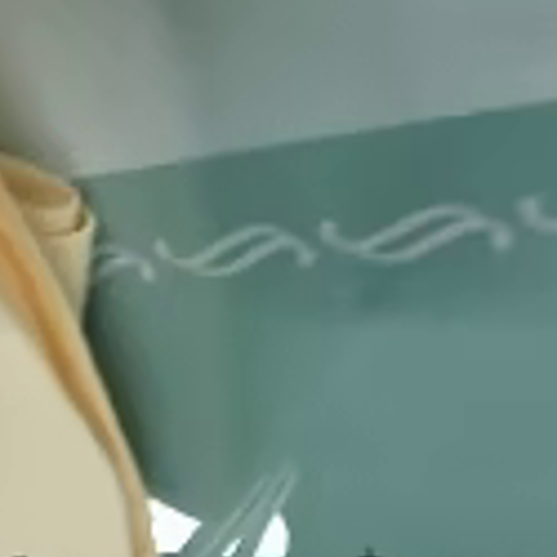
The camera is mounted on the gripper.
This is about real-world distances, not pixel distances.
Euclidean distance the point at (x=216, y=251) to the point at (x=278, y=479): 5.5 cm
the point at (x=528, y=394) camera depth: 19.4 cm
the point at (x=216, y=251) observed depth: 20.7 cm
the point at (x=216, y=233) z distance from camera: 20.5 cm
